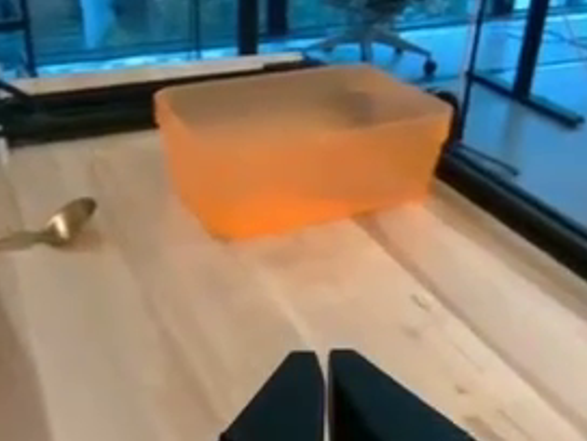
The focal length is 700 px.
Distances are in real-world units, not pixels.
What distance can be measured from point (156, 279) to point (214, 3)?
2888 mm

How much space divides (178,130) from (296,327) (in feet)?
0.56

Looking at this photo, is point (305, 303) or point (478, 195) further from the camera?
point (478, 195)

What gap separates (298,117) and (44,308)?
0.27m

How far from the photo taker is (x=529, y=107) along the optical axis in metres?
3.26

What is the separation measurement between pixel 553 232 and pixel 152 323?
0.854ft

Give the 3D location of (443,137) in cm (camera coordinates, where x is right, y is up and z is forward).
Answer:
(10.2, 5.6, 49.3)

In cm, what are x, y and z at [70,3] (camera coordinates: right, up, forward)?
(-104.1, 100.3, 325.5)

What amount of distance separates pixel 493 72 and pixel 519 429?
136.14 inches

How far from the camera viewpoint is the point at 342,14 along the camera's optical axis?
352.6cm

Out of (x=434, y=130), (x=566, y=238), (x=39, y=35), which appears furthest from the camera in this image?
(x=39, y=35)

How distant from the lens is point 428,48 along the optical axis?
3.74 metres

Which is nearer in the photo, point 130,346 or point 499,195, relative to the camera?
point 130,346

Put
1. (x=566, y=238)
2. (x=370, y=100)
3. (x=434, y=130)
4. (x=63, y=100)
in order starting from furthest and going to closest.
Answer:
(x=63, y=100) > (x=370, y=100) > (x=434, y=130) > (x=566, y=238)

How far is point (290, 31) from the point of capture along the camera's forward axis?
358.3cm

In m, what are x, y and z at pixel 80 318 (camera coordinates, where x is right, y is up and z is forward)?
(-0.118, -0.054, 0.379)

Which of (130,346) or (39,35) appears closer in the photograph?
(130,346)

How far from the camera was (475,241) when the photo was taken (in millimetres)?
468

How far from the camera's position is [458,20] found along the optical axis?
3825 mm

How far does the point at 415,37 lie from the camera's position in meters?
3.81

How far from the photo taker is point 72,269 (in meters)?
0.42

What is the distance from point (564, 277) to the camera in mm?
432

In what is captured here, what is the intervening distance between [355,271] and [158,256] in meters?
0.12
